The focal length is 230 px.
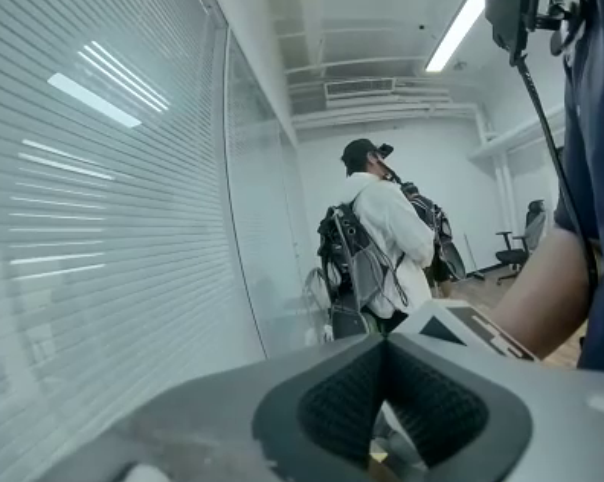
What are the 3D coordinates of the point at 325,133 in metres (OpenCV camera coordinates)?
(0.291, -1.596, 3.223)

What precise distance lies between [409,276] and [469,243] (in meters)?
2.954

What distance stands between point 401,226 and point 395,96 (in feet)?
8.862

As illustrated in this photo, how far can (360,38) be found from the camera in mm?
2096

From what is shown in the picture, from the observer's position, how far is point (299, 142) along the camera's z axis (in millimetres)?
3253

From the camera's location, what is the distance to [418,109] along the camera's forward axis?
8.545ft

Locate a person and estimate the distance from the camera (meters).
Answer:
(377, 224), 0.867 meters

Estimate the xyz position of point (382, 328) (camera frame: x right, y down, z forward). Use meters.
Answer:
(0.324, 0.386, 0.927)

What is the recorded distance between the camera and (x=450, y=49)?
1.447 m

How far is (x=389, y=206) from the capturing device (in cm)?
84.3

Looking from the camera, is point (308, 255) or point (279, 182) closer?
point (279, 182)

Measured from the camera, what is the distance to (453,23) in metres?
1.136

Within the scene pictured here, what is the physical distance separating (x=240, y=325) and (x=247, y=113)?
112.5cm

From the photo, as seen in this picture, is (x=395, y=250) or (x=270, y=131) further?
(x=270, y=131)

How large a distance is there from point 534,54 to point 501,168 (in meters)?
1.761

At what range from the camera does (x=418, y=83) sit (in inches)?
100.11

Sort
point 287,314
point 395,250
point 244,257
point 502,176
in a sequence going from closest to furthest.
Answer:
point 395,250
point 244,257
point 287,314
point 502,176

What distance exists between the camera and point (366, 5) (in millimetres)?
1602
